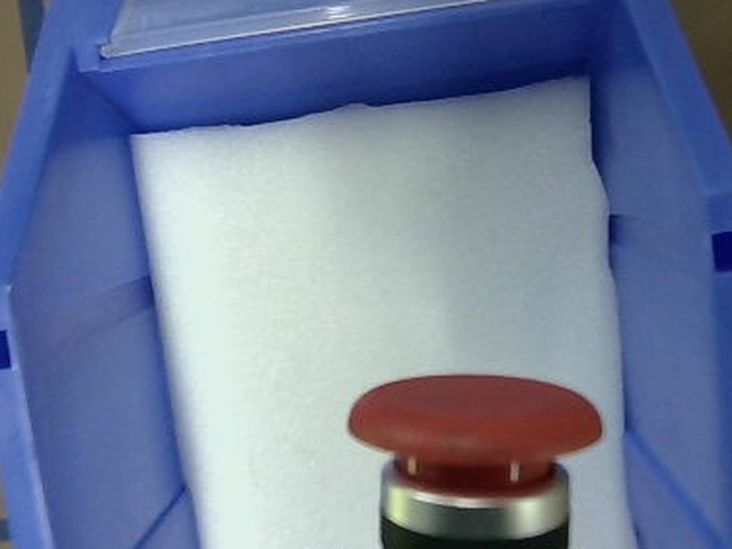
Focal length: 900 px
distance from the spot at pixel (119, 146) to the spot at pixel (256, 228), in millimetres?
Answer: 56 mm
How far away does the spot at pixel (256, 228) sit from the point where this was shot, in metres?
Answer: 0.339 m
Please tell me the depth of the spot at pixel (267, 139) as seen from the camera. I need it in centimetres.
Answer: 33.6 cm
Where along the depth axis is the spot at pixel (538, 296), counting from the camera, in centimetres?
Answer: 33.5 cm
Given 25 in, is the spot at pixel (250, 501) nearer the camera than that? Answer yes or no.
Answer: yes
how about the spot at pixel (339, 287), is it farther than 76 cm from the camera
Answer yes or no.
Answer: no
